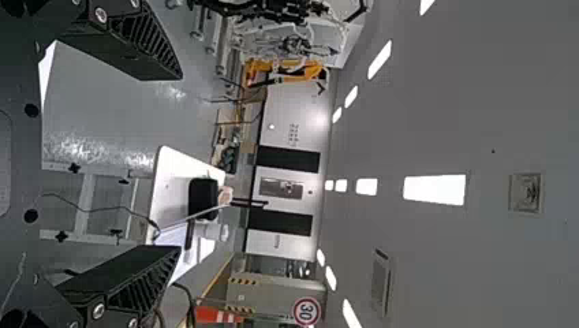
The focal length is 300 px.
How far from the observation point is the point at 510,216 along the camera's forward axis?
193.9 centimetres

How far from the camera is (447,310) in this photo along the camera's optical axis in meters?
2.507

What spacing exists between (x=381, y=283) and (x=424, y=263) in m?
1.213

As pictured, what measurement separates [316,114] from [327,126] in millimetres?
486

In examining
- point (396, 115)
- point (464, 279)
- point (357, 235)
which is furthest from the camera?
point (357, 235)

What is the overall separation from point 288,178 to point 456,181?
21.006 feet

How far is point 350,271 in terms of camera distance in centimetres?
569.6

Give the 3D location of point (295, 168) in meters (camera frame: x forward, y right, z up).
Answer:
(8.807, 0.170, -0.176)

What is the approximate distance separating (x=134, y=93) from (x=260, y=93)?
99.76 inches

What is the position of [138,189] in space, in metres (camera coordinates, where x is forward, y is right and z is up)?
(2.331, -1.199, -0.210)

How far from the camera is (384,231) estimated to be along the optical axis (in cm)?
426.5

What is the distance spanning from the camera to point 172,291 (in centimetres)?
382.9

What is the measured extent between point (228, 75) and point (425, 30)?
9.685ft

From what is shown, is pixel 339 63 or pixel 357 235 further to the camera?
pixel 339 63

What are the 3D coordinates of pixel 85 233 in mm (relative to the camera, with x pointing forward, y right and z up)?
(1155, -807, -277)

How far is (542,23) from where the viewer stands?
1.888m

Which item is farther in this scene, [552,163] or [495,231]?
[495,231]

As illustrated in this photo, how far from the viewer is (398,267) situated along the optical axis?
3613 mm

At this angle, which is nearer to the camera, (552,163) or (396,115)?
(552,163)

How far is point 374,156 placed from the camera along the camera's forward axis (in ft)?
17.076

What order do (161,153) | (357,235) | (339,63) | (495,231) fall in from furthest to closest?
(339,63), (357,235), (495,231), (161,153)

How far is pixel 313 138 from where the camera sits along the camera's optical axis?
28.757 feet

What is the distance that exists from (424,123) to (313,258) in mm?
6568
